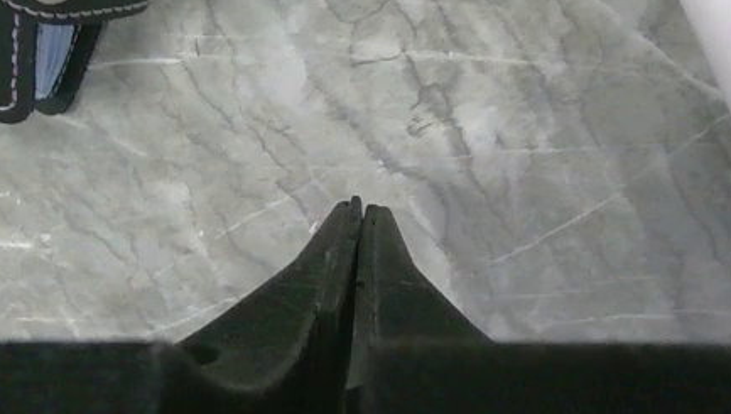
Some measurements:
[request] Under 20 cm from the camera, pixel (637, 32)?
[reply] Yes.
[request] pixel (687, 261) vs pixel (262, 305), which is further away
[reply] Pixel (687, 261), by depth.
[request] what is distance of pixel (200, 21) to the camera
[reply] I'd estimate 16.4 cm.
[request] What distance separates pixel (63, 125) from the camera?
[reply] Approximately 18.0 cm.
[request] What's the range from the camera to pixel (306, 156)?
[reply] I'd estimate 17.8 cm.
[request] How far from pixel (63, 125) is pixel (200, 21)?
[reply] Around 4.6 cm, point to point.
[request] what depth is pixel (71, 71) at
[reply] I'd estimate 16.7 cm.
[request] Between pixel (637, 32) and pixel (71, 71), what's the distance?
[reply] I'd say 12.7 cm.
